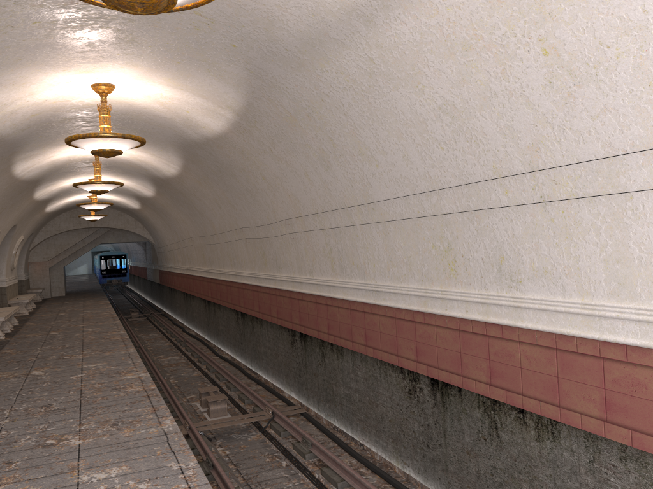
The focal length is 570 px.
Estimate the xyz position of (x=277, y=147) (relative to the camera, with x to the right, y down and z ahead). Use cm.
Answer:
(-66, -132, 768)

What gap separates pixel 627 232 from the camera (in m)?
3.57

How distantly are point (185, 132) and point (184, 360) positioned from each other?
25.0ft

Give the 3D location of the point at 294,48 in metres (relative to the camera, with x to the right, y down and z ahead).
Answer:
(-0.30, -1.84, 5.28)

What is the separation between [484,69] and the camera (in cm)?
396

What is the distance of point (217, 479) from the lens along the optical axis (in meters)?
6.57

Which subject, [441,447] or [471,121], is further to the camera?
[441,447]

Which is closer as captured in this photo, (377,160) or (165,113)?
(377,160)

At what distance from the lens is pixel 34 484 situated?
440cm

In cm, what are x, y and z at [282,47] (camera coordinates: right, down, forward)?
(-41, -187, 536)

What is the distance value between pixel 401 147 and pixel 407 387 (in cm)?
280

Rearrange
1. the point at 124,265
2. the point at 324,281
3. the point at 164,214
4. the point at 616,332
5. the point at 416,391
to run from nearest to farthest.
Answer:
1. the point at 616,332
2. the point at 416,391
3. the point at 324,281
4. the point at 164,214
5. the point at 124,265

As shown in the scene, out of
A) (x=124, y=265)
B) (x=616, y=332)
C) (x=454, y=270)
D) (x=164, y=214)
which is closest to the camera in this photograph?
(x=616, y=332)

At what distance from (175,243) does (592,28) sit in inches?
744

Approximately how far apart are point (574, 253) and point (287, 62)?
3.26 meters

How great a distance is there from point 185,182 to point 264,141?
5.72 meters

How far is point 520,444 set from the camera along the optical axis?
190 inches

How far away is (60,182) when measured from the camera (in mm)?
15565

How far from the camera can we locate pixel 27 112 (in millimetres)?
7853

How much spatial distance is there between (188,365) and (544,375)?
1147 centimetres

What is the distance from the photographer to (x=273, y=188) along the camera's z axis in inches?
353

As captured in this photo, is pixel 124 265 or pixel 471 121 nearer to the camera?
pixel 471 121

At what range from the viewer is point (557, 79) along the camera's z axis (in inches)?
140
